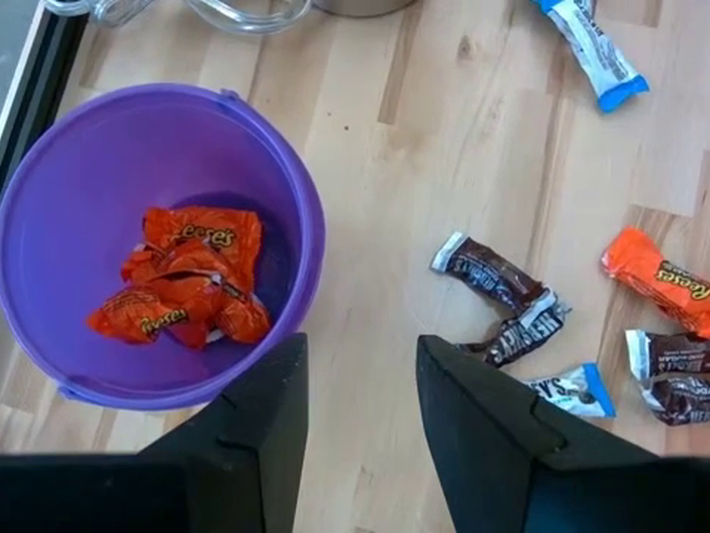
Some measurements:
Operator: If the image is turned a quarter turn counterclockwise, does the orange candy wrapper @ (x=687, y=296) end up higher or lower than the smooth purple plastic cup @ (x=166, y=145)?
Robot: higher
Operator: Suppose a fan blew on the orange candy wrapper @ (x=687, y=296) from the side that faces away from the centre of the picture. Which way would it get pushed, right or left?
Robot: left
Operator: In top-left-origin pixel coordinates, would checking whether the y of the orange candy wrapper @ (x=687, y=296) exceeds the y of the smooth purple plastic cup @ (x=166, y=145) return true?
Robot: yes
